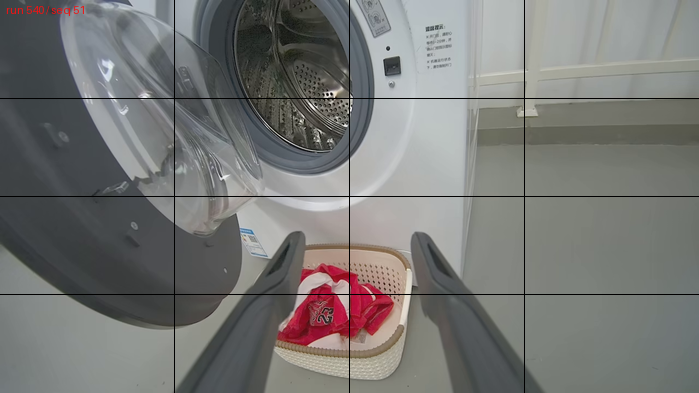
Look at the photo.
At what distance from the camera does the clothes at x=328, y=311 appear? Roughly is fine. 518 millimetres.
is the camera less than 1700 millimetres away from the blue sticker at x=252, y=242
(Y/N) Y.
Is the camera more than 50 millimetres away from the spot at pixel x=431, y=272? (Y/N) Y.
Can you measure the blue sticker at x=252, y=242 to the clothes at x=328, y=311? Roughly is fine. 369 millimetres.
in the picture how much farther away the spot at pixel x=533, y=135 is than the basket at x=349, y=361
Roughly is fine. 612 millimetres.
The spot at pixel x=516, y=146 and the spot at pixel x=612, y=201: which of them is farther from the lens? The spot at pixel x=516, y=146.
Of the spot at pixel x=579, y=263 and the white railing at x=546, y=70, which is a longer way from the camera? The white railing at x=546, y=70.
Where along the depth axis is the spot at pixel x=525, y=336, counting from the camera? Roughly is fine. 505 millimetres.
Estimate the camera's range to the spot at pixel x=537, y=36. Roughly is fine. 947 millimetres.
